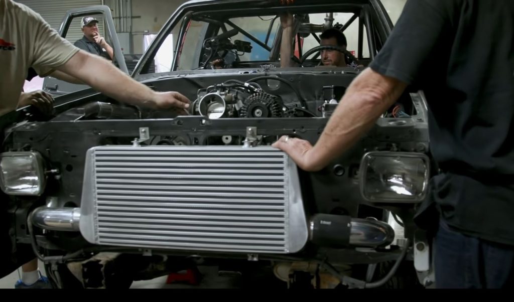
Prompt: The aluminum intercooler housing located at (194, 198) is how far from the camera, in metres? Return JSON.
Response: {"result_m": 1.89}

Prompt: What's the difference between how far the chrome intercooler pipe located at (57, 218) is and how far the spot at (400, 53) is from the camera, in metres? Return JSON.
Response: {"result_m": 0.52}

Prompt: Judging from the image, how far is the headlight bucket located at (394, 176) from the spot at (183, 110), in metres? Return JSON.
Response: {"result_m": 0.89}

